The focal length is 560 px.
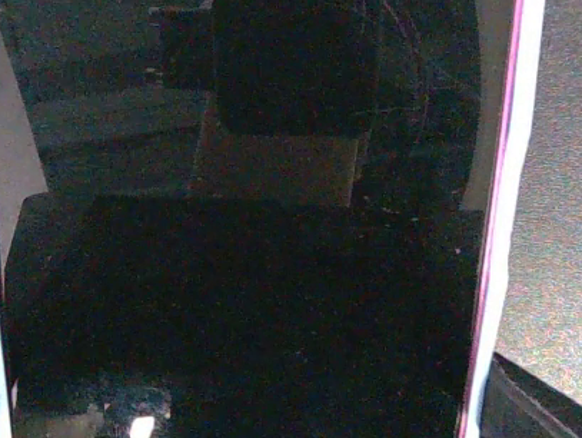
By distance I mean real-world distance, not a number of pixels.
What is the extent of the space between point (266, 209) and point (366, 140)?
1.8cm

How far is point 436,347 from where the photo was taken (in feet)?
0.297

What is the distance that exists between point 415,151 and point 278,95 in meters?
0.023

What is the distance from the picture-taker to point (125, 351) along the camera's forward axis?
8.5cm

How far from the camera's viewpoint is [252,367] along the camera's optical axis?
8.7cm

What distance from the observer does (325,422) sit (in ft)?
0.290

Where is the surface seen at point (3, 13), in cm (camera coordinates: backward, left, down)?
(-7.7, 4.3, -3.0)

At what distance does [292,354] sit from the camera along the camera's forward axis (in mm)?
88

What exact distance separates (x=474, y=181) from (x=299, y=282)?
0.102ft

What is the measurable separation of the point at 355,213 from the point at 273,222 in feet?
0.041

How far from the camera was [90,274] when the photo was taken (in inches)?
3.34

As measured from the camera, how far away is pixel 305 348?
88 mm

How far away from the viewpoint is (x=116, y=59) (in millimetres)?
80

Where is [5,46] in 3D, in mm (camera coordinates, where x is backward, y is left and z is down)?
(-79, 43, -26)

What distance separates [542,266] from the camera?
95 millimetres

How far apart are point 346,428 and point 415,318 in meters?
0.020

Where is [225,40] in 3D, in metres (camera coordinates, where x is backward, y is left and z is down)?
(-0.081, 0.010, -0.026)

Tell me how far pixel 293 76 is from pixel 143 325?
4.4cm
